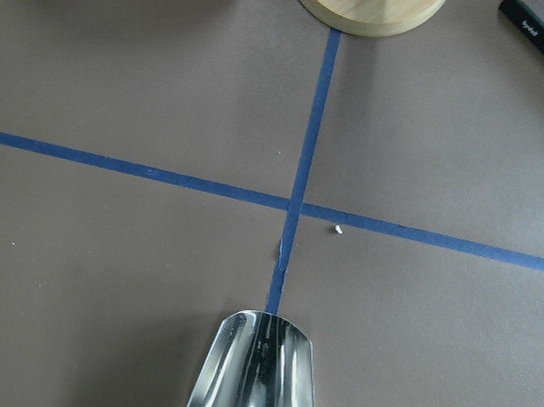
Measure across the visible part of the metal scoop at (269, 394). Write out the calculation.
Actual span ≈ 9.2 cm
Endpoints: (191, 394), (313, 394)
Apparent span = 313 - 191 = 122 px
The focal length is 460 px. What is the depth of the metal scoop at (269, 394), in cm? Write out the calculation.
Depth = focal length · actual span / apparent span = 460 · 9.2 / 122 = 34.7 cm
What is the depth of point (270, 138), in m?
0.384
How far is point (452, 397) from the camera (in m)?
0.360
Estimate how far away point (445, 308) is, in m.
0.368
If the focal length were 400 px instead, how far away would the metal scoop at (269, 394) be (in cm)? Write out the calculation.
Depth = focal length · actual span / apparent span = 400 · 9.2 / 122 = 30.2 cm
